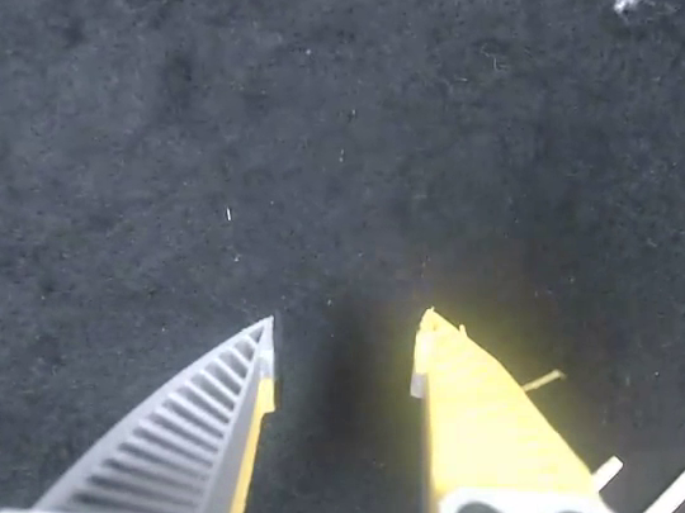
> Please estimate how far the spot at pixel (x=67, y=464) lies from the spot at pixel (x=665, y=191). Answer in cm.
19.0cm
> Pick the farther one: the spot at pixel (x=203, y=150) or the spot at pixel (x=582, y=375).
The spot at pixel (x=582, y=375)
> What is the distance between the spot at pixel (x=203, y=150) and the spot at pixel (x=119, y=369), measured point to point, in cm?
6.5cm
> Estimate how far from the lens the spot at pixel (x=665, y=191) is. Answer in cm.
17.1cm
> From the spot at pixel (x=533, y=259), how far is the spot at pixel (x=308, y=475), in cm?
9.3cm
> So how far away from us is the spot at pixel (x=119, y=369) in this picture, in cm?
16.2cm
